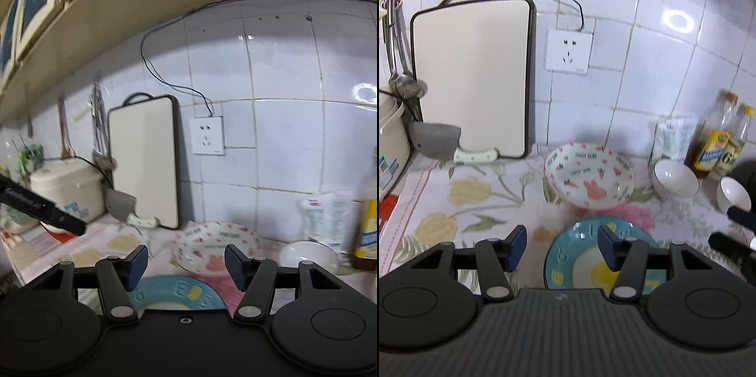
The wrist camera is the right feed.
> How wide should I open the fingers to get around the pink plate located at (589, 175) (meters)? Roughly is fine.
0.20 m
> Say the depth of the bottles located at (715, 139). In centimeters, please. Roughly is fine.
45 cm
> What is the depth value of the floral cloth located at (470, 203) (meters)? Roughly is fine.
0.42 m
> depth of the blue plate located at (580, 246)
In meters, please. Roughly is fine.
0.35 m
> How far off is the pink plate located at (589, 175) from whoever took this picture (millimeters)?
495 mm
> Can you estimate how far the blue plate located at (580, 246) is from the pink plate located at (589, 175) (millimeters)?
193 mm
